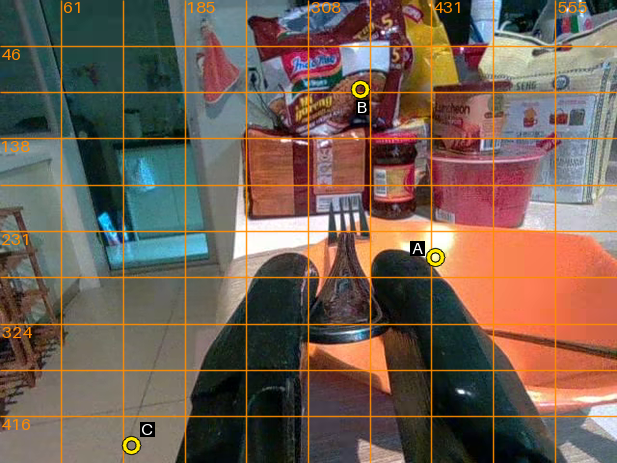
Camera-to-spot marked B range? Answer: about 48.2 cm
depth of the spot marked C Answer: about 102.7 cm
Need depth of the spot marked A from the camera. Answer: about 28.0 cm
